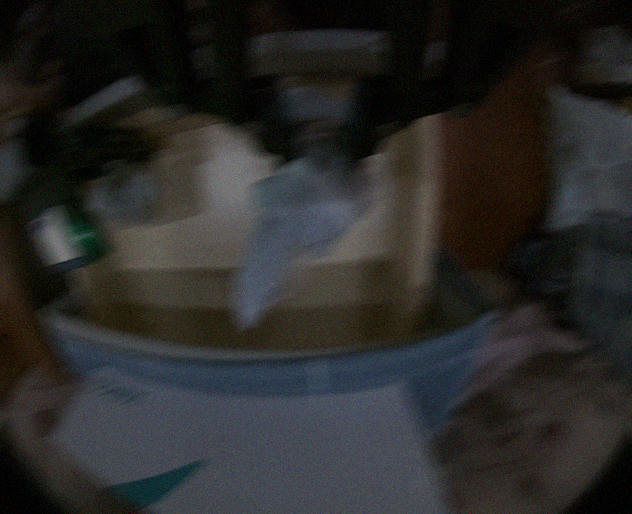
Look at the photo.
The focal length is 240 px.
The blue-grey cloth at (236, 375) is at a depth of 5 in.
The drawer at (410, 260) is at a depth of 8 in.
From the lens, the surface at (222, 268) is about 10 in away.
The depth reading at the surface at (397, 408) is 5 in.
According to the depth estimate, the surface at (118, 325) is 10 in from the camera.
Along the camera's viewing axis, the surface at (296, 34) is 4 in out.
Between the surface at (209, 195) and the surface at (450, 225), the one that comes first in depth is the surface at (209, 195).
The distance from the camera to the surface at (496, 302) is 18 in.
